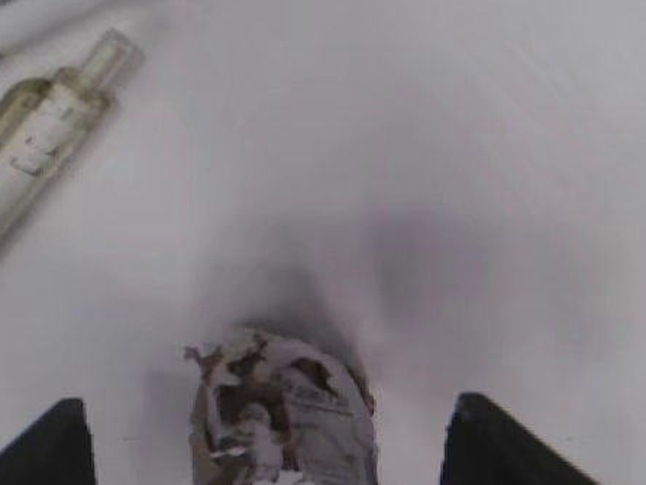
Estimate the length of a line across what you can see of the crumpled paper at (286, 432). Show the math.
True size: about 3.6 cm
Opposite edges: (189, 437), (375, 428)
Size in the image = sqrt((375 - 189)^2 + (437 - 428)^2) = 186 px
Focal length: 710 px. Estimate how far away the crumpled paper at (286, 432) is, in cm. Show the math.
Distance = focal length * true size / size in the image = 710 * 3.6 / 186 = 13.7 cm
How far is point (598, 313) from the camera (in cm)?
15.0
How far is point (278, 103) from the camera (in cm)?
13.9
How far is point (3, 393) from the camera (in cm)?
15.8
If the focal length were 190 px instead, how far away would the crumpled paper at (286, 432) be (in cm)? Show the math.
Distance = focal length * true size / size in the image = 190 * 3.6 / 186 = 3.7 cm
